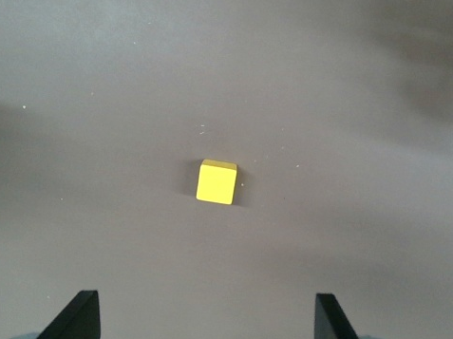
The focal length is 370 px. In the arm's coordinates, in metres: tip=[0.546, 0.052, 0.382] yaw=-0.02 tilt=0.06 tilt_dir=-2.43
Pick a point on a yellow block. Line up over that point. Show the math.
Yellow block: pixel (217, 174)
Going straight down, the gripper lands at: (235, 174)
Offset right in the image ~ -0.026 m
Offset up in the image ~ 0.000 m
Image right, in the arm's axes = (cos(yaw), sin(yaw)) = (cos(-0.02), sin(-0.02)) = (1.000, -0.020)
Image up, in the arm's axes = (-sin(yaw), cos(yaw)) = (0.020, 1.000)
Move = offset right * image right + offset up * image up = -0.026 * (1.000, -0.020) + 0.000 * (0.020, 1.000) = (-0.026, 0.001) m
Goal = tip + move = (0.546, 0.052) + (-0.026, 0.001) = (0.520, 0.053) m
Distance to move = sqrt((-0.026)**2 + 0.001**2) = 0.026 m
Lined up to begin with (within 0.02 m)? 0.026 >= 0.02, so no
